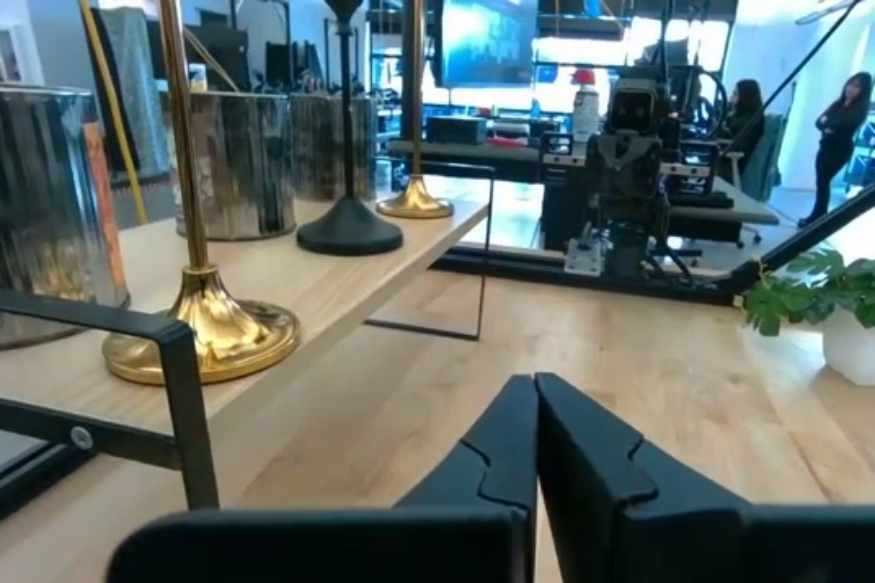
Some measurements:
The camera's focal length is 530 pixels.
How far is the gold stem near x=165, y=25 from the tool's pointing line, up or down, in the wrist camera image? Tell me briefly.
Looks like 79 mm up.
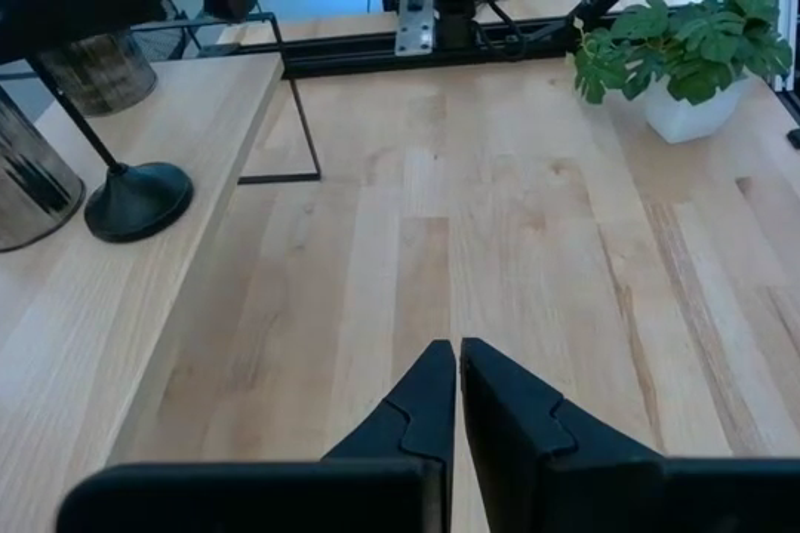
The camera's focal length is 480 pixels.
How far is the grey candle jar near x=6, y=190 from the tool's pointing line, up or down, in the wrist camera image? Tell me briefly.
Looks like 5 mm up.
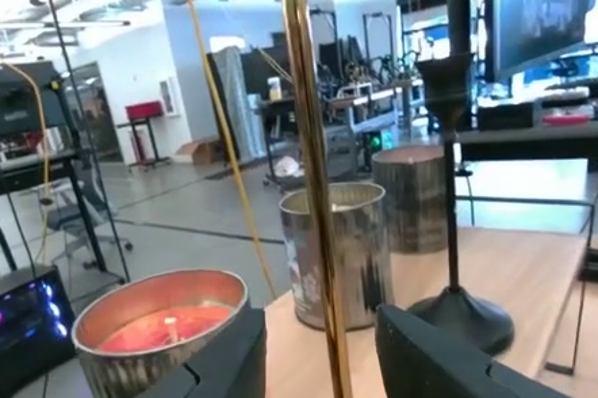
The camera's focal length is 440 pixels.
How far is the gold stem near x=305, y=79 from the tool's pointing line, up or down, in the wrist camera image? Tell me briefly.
Looks like 57 mm up.
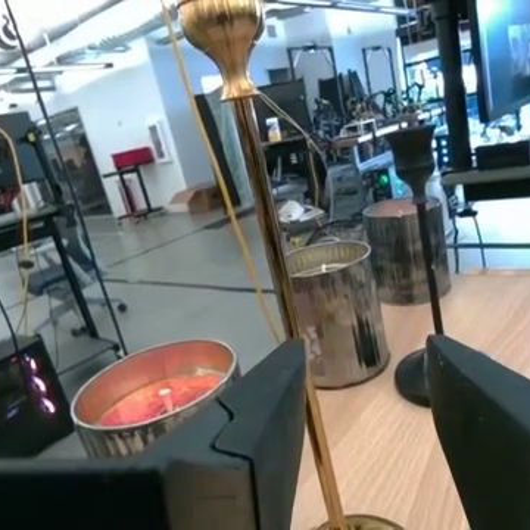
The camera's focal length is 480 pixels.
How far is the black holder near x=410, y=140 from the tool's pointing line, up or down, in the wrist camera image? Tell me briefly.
Looks like 32 mm up.
